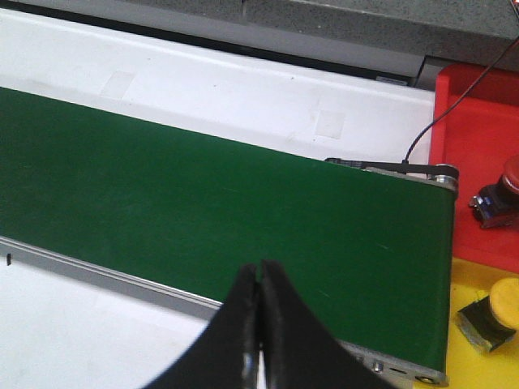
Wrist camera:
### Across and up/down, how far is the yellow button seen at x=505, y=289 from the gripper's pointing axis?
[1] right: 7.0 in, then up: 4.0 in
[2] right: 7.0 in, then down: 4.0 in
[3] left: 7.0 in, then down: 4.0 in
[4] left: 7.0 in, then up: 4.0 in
[2]

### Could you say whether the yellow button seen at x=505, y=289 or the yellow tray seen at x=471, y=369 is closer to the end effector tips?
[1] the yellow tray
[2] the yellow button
[2]

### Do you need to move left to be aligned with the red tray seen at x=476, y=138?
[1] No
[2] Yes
[1]

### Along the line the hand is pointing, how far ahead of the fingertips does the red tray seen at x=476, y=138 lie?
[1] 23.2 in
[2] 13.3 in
[2]

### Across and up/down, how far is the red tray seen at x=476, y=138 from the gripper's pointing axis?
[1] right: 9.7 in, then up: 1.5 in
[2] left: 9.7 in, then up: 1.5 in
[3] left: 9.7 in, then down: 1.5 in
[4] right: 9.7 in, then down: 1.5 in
[4]

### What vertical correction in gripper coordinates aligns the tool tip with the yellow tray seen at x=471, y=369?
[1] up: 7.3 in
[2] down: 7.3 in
[2]

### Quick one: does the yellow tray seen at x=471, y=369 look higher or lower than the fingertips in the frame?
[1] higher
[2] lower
[2]

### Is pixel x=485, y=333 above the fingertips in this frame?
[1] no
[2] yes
[1]

